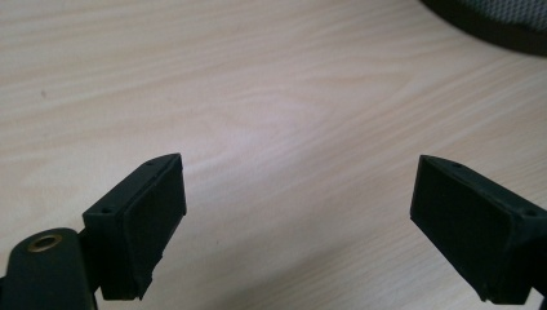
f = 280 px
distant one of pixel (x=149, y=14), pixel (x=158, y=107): pixel (x=149, y=14)
